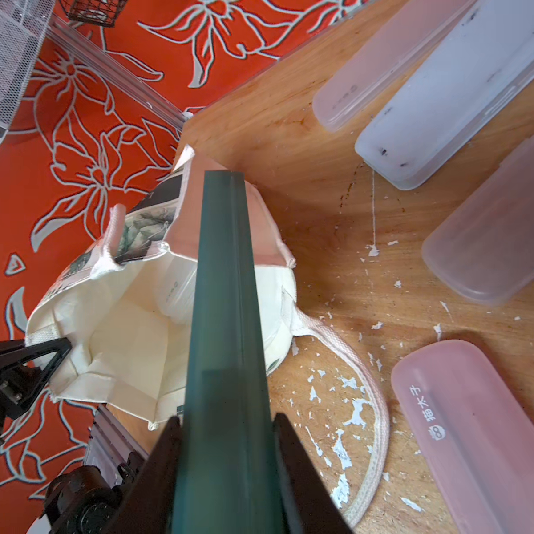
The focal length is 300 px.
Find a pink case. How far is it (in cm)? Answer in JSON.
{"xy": [509, 490], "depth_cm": 20.4}
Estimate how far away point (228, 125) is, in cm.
66.0
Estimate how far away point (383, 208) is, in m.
0.338
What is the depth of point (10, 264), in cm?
61.7
